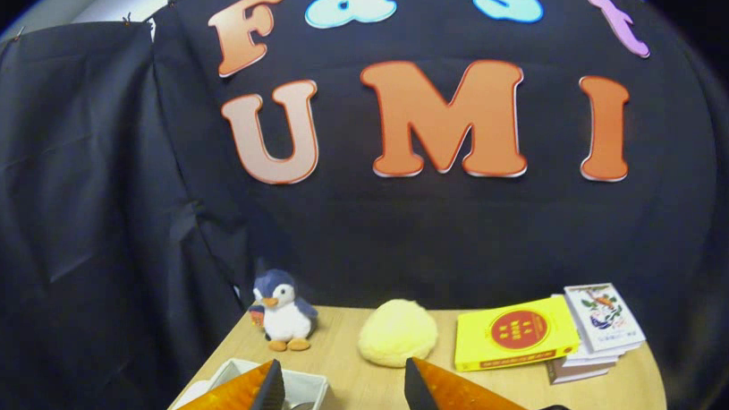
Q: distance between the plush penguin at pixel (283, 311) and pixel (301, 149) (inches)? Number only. 19.7
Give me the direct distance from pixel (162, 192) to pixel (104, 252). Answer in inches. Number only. 13.7
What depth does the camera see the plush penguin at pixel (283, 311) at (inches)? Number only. 25.0
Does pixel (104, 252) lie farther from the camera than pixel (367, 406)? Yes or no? yes
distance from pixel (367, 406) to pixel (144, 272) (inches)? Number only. 35.8
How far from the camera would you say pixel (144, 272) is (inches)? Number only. 32.1
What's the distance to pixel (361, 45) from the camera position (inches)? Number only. 25.4
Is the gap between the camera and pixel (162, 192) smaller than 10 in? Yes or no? no
